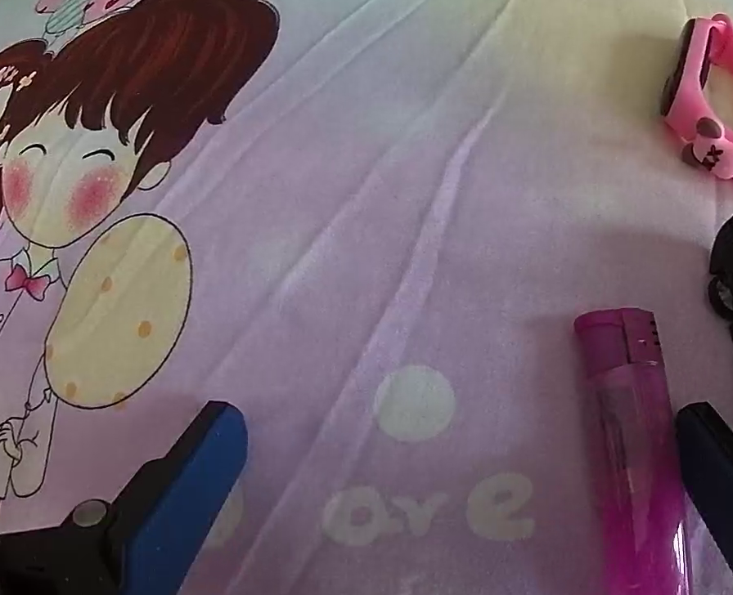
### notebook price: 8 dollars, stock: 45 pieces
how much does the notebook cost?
8 dollars

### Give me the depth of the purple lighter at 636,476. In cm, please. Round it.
9cm, roughly.

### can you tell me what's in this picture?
a gripper with blue and black fingers is over a wrinkled purple cloth with a cartoon girl on it, with a see-through magenta lighter, a pink item and part of a black object on the right.

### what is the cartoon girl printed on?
a light purple cloth

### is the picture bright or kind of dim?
kind of dim and a bit soft

